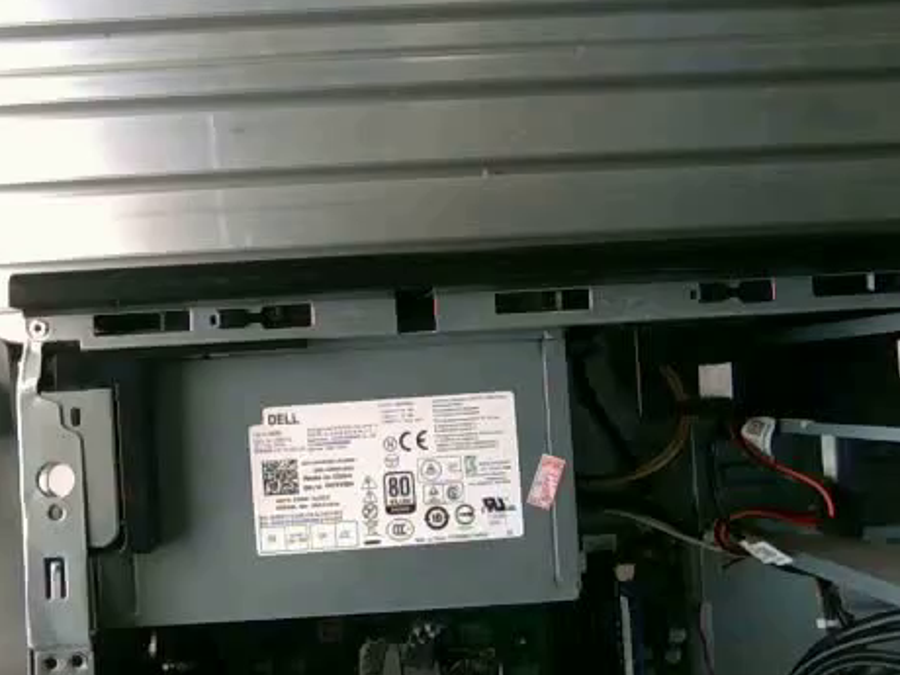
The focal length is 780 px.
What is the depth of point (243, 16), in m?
0.387
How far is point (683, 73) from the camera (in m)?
0.388
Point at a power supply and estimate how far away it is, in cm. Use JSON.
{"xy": [357, 478], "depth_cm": 22.4}
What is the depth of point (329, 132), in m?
0.386
